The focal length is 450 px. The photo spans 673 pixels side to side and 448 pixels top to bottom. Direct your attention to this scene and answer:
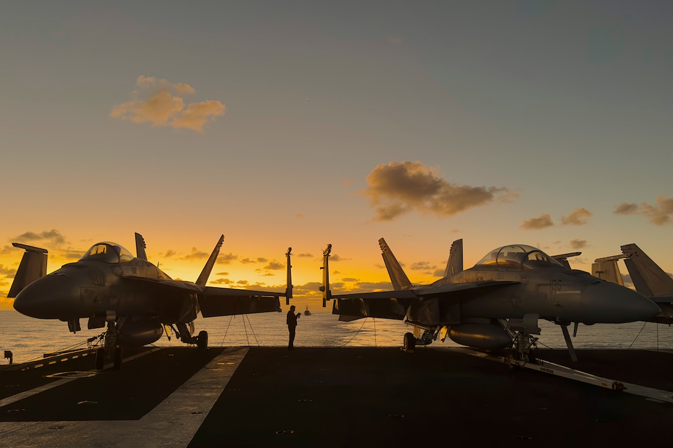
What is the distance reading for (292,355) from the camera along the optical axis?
17.0 meters

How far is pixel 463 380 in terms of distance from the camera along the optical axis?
1116cm

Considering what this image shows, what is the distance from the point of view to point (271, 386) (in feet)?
33.6

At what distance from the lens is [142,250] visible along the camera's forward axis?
814 inches

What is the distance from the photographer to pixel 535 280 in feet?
39.7

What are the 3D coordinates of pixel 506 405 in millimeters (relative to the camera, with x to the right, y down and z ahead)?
(3093, 3313, 8242)

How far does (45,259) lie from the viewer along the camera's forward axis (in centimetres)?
1733

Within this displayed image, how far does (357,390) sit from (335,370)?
10.5ft

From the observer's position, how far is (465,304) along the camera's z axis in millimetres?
14492

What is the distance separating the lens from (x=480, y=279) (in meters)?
13.9

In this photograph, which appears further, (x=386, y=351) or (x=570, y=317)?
(x=386, y=351)

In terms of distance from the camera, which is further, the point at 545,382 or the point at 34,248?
the point at 34,248

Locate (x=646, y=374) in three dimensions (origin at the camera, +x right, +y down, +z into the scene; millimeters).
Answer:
(8681, 4215, 12688)

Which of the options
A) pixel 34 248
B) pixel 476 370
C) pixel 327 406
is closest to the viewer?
pixel 327 406

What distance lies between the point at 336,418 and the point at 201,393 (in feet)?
12.1

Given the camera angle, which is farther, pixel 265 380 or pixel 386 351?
pixel 386 351

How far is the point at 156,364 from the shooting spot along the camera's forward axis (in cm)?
1466

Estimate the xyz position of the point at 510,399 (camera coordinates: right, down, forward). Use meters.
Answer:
(3.40, 3.43, 8.84)

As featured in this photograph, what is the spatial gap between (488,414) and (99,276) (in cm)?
1080

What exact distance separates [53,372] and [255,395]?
708 centimetres

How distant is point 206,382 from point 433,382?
548 cm

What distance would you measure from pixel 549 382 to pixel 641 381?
2441mm

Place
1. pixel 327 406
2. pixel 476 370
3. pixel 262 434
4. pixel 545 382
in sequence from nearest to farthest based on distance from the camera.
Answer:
pixel 262 434
pixel 327 406
pixel 545 382
pixel 476 370
